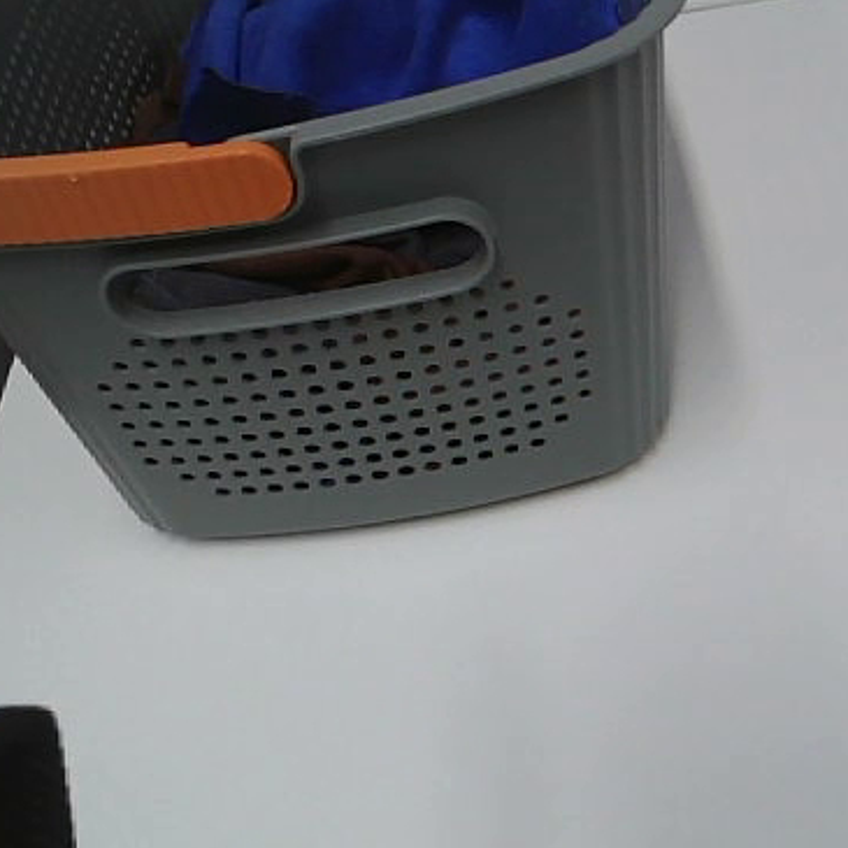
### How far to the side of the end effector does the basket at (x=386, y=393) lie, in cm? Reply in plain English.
Looks like 4.3 cm to the left.

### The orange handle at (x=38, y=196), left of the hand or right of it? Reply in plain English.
Left, no doubt.

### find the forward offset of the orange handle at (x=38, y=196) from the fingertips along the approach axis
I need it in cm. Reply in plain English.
About 22.7 cm.

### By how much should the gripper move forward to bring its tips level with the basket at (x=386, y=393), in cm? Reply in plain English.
Roughly 28.7 cm.

